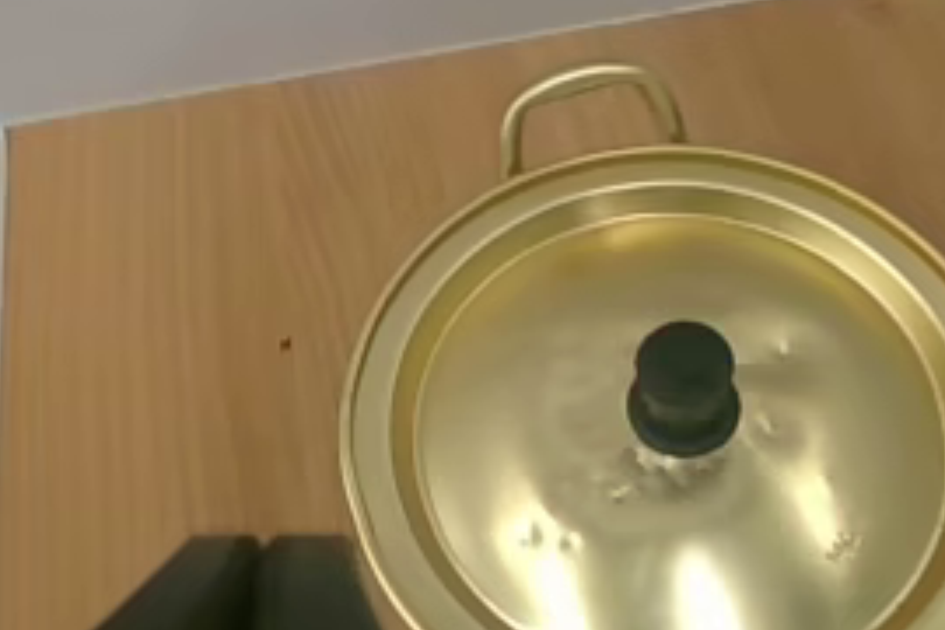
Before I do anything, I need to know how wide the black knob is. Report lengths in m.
roughly 0.025 m

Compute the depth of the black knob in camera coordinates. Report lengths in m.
roughly 0.318 m

